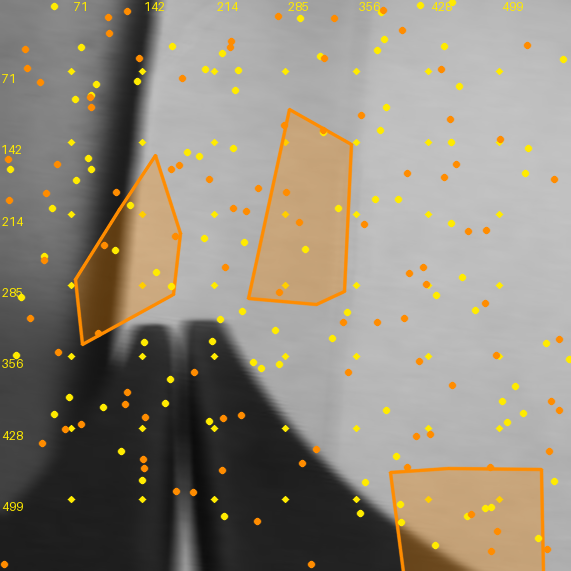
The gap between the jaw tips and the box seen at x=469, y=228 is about 24 cm.
